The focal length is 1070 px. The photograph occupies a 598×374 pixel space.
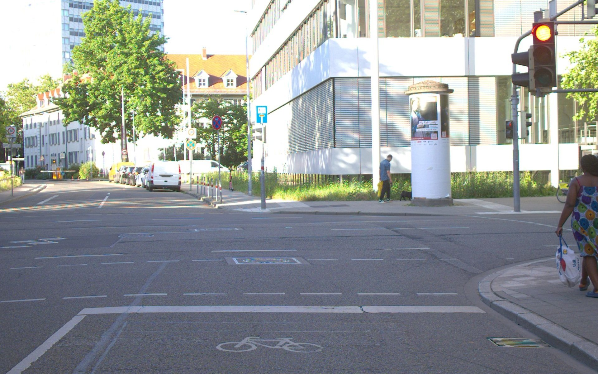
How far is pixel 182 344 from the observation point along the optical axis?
30.1ft

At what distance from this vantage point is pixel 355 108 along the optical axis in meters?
47.1

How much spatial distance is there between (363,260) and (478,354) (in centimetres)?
796

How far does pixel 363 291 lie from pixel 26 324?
14.2 feet

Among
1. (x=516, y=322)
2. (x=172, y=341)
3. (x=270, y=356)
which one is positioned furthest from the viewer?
(x=516, y=322)

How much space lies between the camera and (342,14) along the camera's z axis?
155ft

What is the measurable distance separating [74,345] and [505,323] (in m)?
4.28

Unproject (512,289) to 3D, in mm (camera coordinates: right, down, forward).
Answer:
(2682, 1308, 13280)

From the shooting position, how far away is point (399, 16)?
52.2 m

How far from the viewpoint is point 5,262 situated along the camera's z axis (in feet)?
58.5

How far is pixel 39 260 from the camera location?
17823mm

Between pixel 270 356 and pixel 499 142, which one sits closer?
pixel 270 356

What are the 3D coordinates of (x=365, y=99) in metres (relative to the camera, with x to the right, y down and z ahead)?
(3.02, -3.68, 47.15)

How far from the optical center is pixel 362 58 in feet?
154

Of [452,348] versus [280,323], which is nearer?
[452,348]

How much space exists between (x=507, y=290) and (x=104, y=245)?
9544 mm

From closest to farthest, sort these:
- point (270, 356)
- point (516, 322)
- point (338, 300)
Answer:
point (270, 356), point (516, 322), point (338, 300)

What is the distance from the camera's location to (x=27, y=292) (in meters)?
13.5

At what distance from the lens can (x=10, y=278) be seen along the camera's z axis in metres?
15.3

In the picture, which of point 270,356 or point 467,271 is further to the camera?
point 467,271

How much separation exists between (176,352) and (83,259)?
9.16m

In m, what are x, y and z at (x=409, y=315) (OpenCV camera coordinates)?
(1.19, 1.38, 11.23)

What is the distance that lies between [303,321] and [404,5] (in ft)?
141
